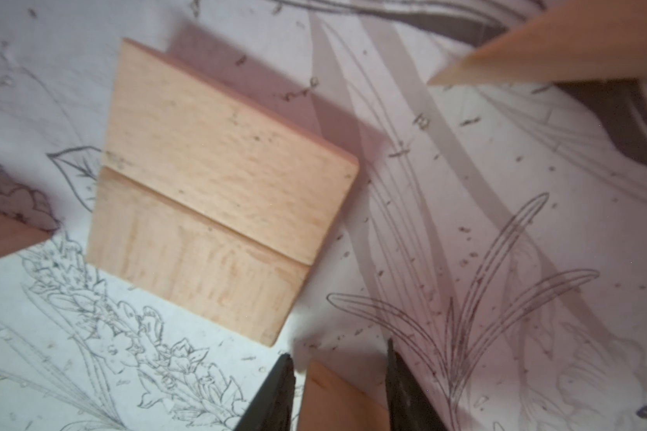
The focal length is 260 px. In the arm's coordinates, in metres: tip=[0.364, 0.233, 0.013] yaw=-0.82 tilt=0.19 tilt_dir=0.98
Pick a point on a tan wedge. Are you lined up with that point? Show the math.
Tan wedge: pixel (340, 412)
Going straight down, the gripper lands at: (341, 362)
Gap right in the image ≈ 0.000 m
Gap up in the image ≈ -0.008 m
Image right, in the arm's axes = (cos(yaw), sin(yaw)) = (cos(-0.82), sin(-0.82)) = (0.682, -0.731)
Image up, in the arm's axes = (-sin(yaw), cos(yaw)) = (0.731, 0.682)
Move = gap right × image right + gap up × image up = 0.000 × (0.682, -0.731) + (-0.008) × (0.731, 0.682) = (-0.006, -0.005) m
New position = tip + move = (0.364, 0.233) + (-0.006, -0.005) = (0.358, 0.228) m
Length of the move = √((-0.006)² + (-0.005)²) = 0.008 m
Lined up (within 0.02 m)? 0.008 < 0.02, so yes
